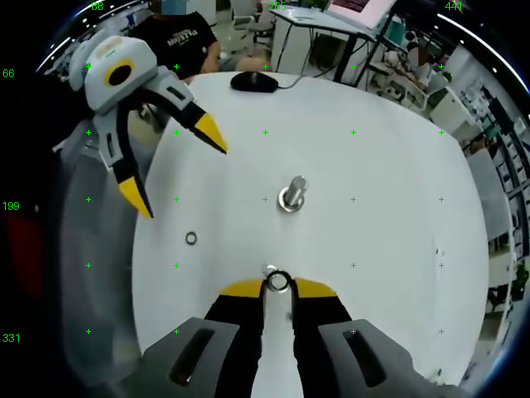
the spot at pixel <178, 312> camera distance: 18.4 cm
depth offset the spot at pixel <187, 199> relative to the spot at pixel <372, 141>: -7.9 cm
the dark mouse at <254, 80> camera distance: 32.4 cm
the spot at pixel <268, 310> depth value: 20.0 cm
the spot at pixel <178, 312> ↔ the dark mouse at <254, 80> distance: 45.6 cm
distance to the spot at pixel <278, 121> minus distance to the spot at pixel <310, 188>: 4.4 cm
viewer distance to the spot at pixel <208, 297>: 19.9 cm
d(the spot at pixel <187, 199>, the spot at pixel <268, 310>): 19.4 cm
